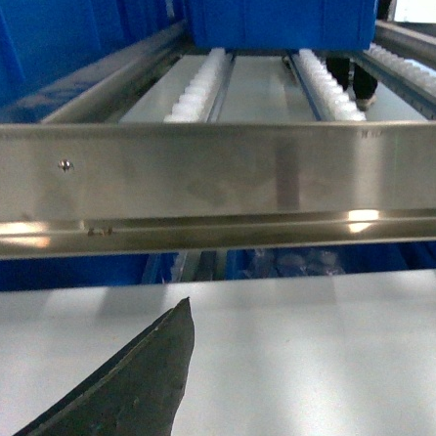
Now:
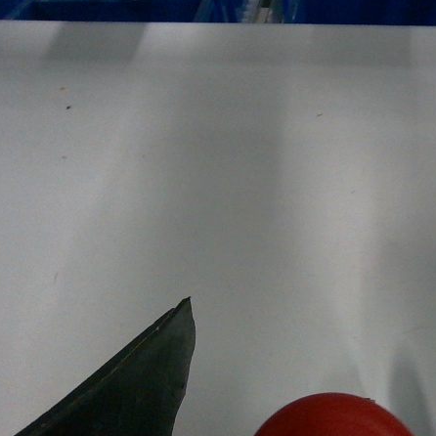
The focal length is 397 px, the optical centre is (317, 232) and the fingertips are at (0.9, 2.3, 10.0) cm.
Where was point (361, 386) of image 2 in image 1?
out of view
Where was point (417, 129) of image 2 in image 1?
[347, 344]
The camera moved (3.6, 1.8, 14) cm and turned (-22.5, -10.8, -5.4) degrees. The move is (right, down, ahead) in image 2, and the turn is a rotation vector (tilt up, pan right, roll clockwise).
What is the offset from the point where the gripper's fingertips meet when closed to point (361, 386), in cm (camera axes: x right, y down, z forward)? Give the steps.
Match in image 1: out of view, so can't triangulate
Estimated depth ≈ 14.1 cm
Right of the camera = (x − centre x) × depth / focal length = (361 − 317) × 14.1 / 397 = 1.6 cm
Down from the camera = (y − centre y) × depth / focal length = (386 − 232) × 14.1 / 397 = 5.5 cm
From the fingertips = (right, down, depth) − fingertips = (1.6, 5.5, 14.1) − (0.9, 2.3, 10.0) = (0.7, 3.2, 4.1) cm
Between the fingers? no
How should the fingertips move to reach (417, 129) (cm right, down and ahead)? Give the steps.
Match in image 1: (347, 344)
Lens distortion: small
Corrected for the turn = (347, 344) rotated by (22.5, 10.8, 5.4) degrees = (419, 192)
Parallax in y = 192 − 129 = 63 px
Pixels from centre = 192 − 232 = -40 px
Depth = (focal length × move down − pixels from centre × move ahead) / parallax = (397 × 1.8 − (-40) × 14) / 63 = (714.6 − (-560)) / 63 = 1274.6 / 63 = 20.2 cm
Right of the camera = (x − centre x) × depth / focal length = (417 − 317) × 20.2 / 397 = 5.1 cm
Down from the camera = (y − centre y) × depth / focal length = (129 − 232) × 20.2 / 397 = -5.2 cm
From the fingertips = (right, down, depth) − fingertips = (5.1, -5.2, 20.2) − (0.9, 2.3, 10.0) = (4.2, -7.5, 10.2) cm
Between the fingers? no
